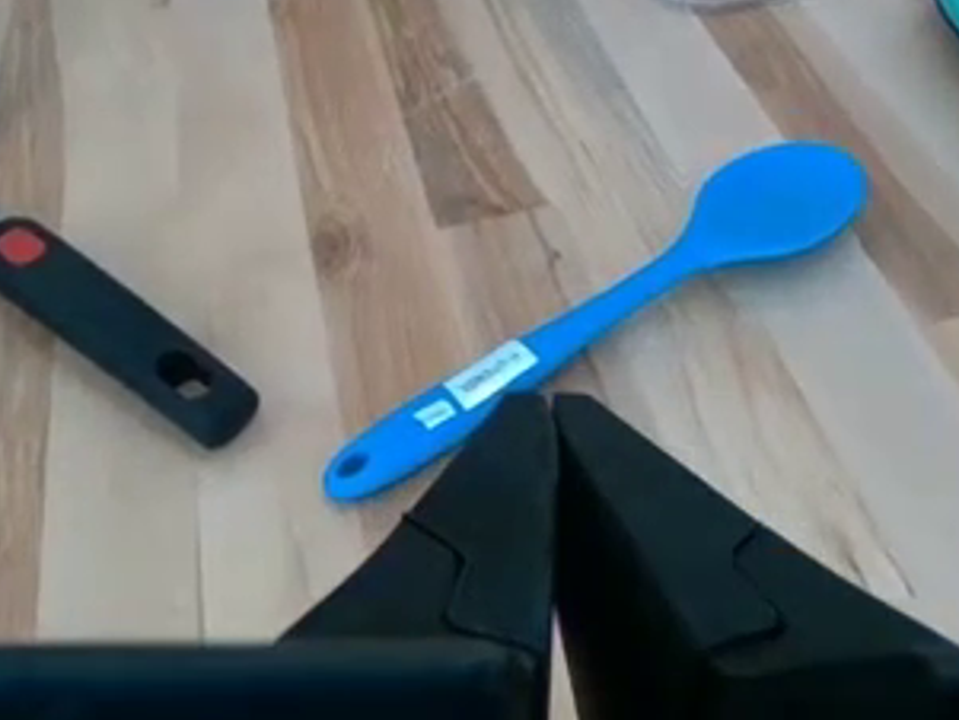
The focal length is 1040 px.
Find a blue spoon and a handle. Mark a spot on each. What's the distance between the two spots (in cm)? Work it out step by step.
Blue spoon: at (782, 195), depth ~ 33.7 cm
Handle: at (30, 266), depth ~ 32.9 cm
Offset in the image plane ~ 24.3 cm
Depth offset = 33.7 - 32.9 = 0.8 cm
Distance = sqrt(offset in the image plane**2 + depth offset**2) = sqrt(24.3**2 + 0.8**2) = 24.3 cm
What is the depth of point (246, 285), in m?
0.347
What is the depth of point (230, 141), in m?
0.401
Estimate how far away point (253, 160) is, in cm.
39.2
